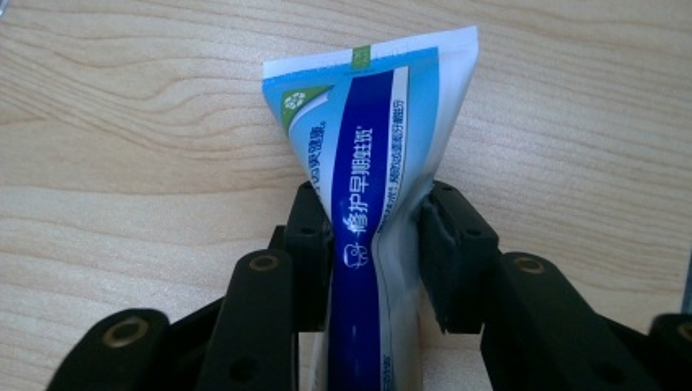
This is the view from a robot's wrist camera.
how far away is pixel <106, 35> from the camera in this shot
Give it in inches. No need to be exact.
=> 5 in.
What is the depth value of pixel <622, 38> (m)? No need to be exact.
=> 0.12 m.
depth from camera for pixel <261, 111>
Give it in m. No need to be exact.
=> 0.12 m.
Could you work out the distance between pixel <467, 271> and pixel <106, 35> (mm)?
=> 135 mm.
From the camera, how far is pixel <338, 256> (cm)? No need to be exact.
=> 8 cm.
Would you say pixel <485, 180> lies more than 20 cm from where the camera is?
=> Nope.
